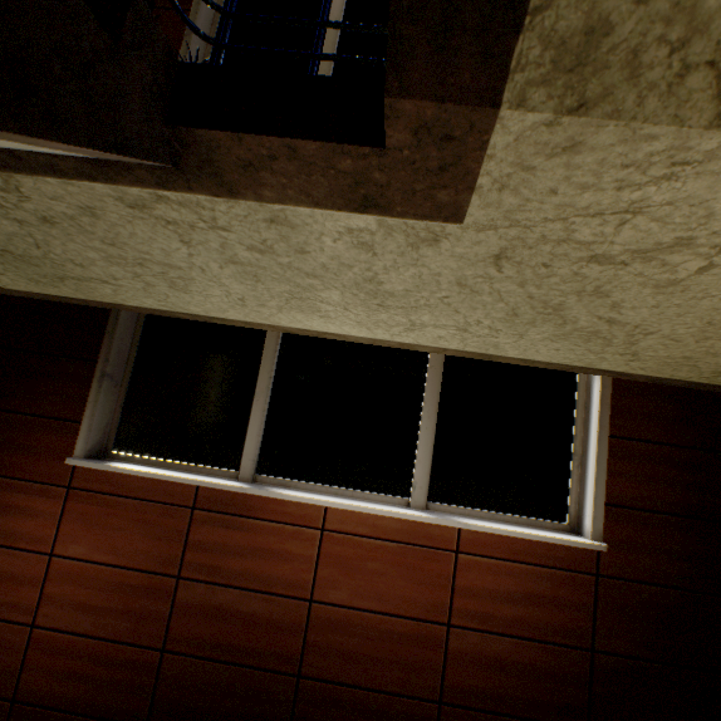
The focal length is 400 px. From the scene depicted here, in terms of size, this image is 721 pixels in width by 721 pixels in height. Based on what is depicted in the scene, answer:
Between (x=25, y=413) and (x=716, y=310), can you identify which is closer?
(x=716, y=310)

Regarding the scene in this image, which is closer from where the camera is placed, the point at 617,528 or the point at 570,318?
the point at 570,318

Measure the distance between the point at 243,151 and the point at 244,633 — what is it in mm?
3114

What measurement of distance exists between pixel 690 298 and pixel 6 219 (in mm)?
2985

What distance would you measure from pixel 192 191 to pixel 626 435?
3195 mm

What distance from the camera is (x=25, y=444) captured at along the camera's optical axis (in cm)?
328

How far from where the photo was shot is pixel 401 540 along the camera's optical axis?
291cm

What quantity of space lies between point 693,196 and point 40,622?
4.45 meters

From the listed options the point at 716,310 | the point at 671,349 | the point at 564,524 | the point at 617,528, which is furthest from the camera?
the point at 564,524

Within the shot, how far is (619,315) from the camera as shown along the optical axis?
185 cm

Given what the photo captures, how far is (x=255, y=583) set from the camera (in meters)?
2.93

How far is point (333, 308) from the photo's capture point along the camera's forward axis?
96.6 inches

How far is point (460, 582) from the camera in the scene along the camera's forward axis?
2.82 meters

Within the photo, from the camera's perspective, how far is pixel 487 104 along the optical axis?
88 centimetres

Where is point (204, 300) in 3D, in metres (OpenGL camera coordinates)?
(-1.04, 0.39, -2.75)

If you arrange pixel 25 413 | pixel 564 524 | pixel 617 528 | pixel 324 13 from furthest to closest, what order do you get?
pixel 25 413 → pixel 564 524 → pixel 617 528 → pixel 324 13

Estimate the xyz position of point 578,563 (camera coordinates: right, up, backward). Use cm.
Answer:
(158, -146, -278)

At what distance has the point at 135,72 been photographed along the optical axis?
100 centimetres

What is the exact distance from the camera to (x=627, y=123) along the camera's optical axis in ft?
2.80

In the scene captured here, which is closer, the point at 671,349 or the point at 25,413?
the point at 671,349

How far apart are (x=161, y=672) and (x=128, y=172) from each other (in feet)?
10.8

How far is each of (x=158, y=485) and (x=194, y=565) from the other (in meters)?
0.66

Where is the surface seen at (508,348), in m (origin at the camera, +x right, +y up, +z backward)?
(1.01, 0.08, -2.69)
